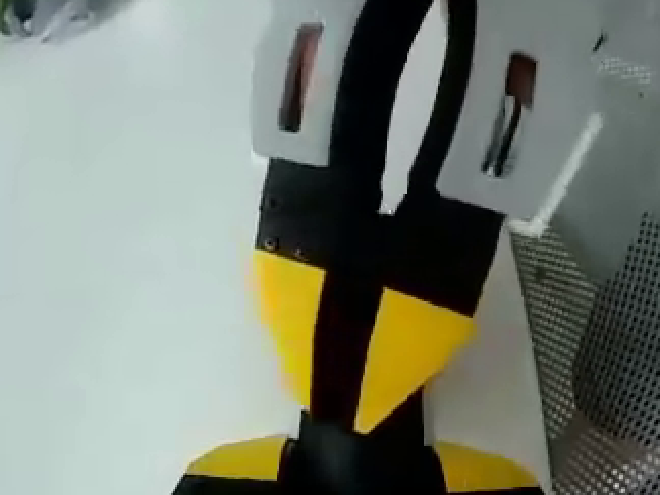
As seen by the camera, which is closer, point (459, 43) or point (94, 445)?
point (459, 43)

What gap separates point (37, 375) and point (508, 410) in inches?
7.10

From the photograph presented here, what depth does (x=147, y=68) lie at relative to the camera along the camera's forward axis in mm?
324

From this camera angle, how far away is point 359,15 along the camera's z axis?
3.18 inches

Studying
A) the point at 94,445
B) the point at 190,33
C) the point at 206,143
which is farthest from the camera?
the point at 190,33

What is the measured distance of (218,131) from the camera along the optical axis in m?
0.251

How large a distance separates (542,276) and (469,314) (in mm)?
116

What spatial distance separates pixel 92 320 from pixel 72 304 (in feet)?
0.050

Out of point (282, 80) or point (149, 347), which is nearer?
point (282, 80)

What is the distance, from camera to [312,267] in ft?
0.311

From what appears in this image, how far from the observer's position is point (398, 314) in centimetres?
8.9

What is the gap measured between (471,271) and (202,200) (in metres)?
0.158

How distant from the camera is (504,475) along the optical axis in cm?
7.7

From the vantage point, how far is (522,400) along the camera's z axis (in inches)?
5.40

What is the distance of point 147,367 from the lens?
0.146 metres

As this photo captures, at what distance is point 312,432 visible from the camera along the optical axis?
0.113m

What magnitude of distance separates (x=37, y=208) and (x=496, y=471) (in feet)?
0.815

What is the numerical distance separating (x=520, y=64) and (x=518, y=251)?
133 mm

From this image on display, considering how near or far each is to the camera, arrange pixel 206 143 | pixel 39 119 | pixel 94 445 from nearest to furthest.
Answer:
pixel 94 445 → pixel 206 143 → pixel 39 119

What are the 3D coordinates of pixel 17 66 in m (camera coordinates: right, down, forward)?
(-0.370, -0.202, 0.369)

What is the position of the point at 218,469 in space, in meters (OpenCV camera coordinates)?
(-0.025, 0.049, 0.085)

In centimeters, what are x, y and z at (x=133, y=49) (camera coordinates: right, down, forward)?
(-19.7, -19.0, 35.9)

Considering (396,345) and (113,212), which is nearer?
(396,345)
